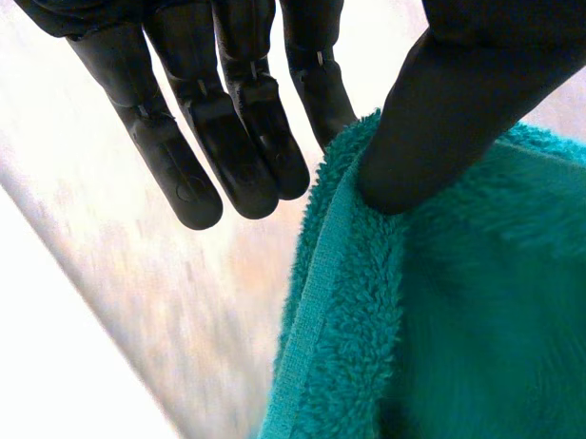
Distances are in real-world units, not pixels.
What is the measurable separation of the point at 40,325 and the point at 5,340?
0.174ft

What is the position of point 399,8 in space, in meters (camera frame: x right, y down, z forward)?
(0.150, -0.299, 0.524)

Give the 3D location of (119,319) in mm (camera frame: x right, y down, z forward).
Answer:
(-215, 124, 462)

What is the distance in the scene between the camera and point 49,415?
16.72 inches

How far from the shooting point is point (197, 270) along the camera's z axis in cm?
46.3

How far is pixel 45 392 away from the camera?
1.417 feet

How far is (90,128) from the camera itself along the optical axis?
55.2 centimetres

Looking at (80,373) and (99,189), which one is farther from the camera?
(99,189)

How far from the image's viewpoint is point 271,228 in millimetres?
462

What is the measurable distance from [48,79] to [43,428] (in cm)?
50.1

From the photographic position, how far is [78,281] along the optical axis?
484 millimetres

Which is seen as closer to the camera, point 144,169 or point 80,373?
point 80,373

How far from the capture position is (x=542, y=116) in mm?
447

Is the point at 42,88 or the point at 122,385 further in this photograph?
the point at 42,88

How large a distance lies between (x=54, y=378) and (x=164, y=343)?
0.130 m

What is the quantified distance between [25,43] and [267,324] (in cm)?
61.9

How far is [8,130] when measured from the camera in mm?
576

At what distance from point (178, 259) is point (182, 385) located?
0.148m

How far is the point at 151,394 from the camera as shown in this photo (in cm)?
42.3

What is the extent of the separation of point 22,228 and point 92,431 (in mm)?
288

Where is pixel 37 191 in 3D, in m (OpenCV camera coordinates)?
(-0.366, -0.040, 0.535)
